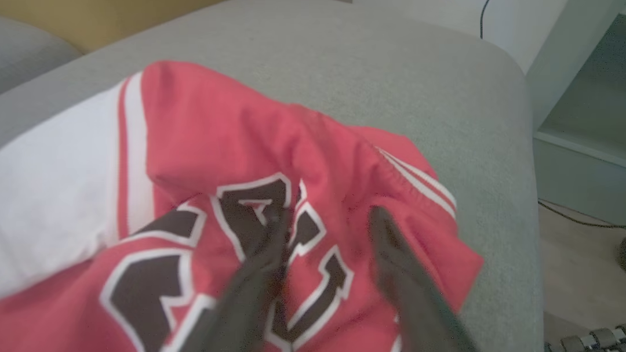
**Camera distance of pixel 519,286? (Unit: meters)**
Estimated at 0.171 meters.

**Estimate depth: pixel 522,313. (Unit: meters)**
Roughly 0.159 meters from the viewpoint.

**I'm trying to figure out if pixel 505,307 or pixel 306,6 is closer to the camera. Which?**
Pixel 505,307 is nearer the lens.

